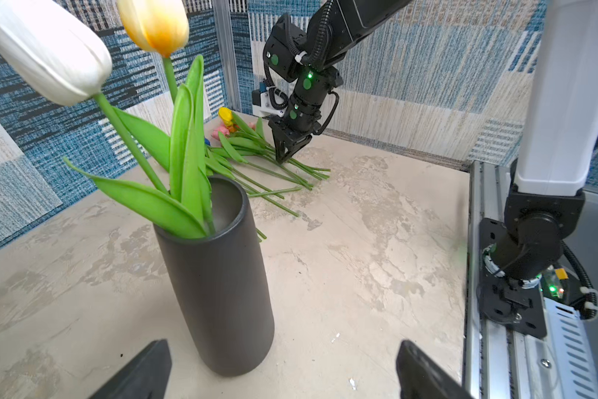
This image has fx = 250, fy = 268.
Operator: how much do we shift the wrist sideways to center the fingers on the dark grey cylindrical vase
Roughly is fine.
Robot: Something like 0.04 m to the left.
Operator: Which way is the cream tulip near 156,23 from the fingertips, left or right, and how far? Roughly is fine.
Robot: Around 0.06 m to the left.
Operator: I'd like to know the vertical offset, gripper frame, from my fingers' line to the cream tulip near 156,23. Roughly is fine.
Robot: 0.11 m up in the tool frame.
